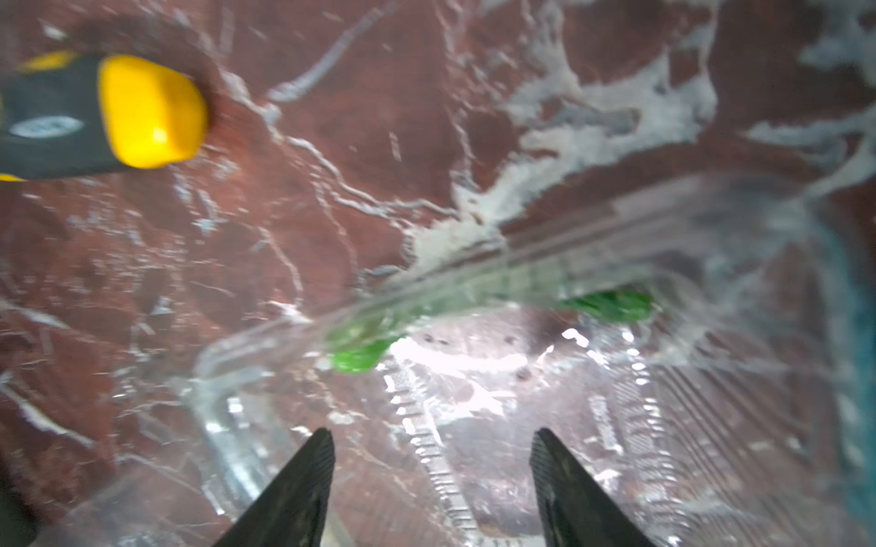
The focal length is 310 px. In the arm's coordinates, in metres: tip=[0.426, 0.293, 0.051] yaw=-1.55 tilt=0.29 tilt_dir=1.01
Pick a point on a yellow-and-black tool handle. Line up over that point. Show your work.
Yellow-and-black tool handle: pixel (92, 112)
Where the gripper would land: (452, 374)
Offset right in the picture: about -0.120 m
Offset up in the picture: about 0.092 m
Picture right, in the arm's axes = (cos(yaw), sin(yaw)) = (cos(-1.55), sin(-1.55)) = (0.021, -1.000)
Picture up, in the arm's axes = (-sin(yaw), cos(yaw)) = (1.000, 0.021)
Move = offset right * picture right + offset up * picture up = -0.120 * (0.021, -1.000) + 0.092 * (1.000, 0.021) = (0.089, 0.122) m
Target = tip + move = (0.426, 0.293) + (0.089, 0.122) = (0.515, 0.415) m
Length of the move = sqrt(0.089^2 + 0.122^2) = 0.151 m
Lined up before moving (within 0.02 m)? 0.151 >= 0.02, so no
